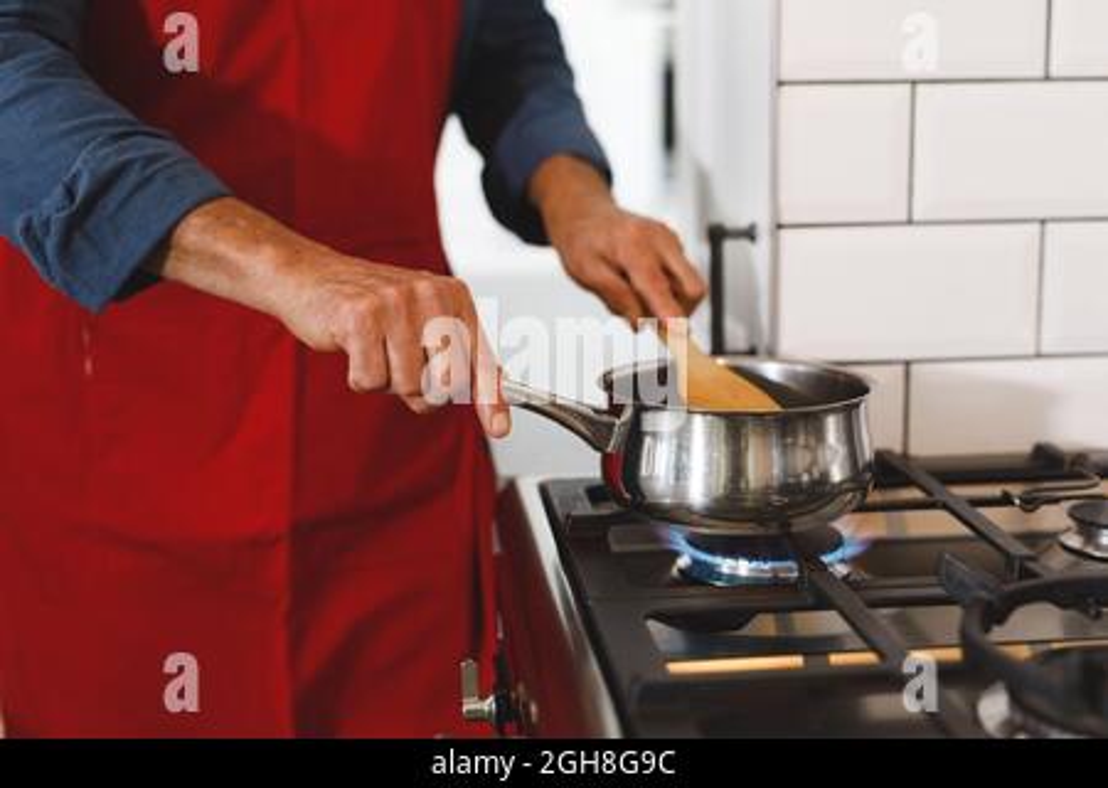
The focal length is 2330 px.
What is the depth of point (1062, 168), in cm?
159.4
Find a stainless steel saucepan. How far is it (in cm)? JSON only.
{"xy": [727, 449], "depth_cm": 133.8}
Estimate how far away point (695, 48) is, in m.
1.825
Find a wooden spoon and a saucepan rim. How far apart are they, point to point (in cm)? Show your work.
Wooden spoon: pixel (715, 380), depth ≈ 144.6 cm
Saucepan rim: pixel (752, 360), depth ≈ 150.4 cm
Difference in the image plane ≈ 3.1 cm
Depth difference = 150.4 - 144.6 = 5.8 cm
Straight-line distance = sqrt(difference in the image plane^2 + depth difference^2) = sqrt(3.1^2 + 5.8^2) = 6.6 cm
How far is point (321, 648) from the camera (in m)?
1.600
